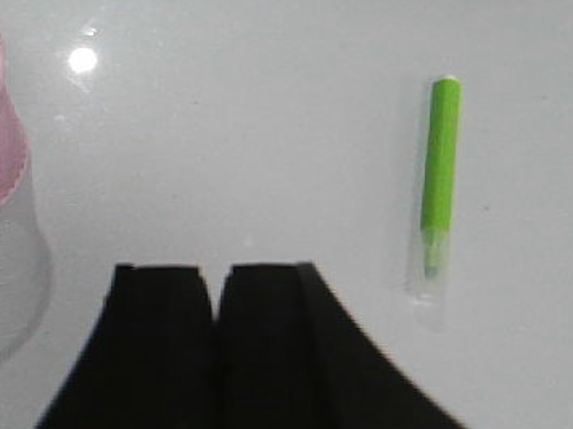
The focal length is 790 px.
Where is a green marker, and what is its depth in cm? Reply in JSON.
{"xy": [445, 102], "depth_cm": 45.0}
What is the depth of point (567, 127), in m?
0.46
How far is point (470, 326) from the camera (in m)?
0.41
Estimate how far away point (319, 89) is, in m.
0.47
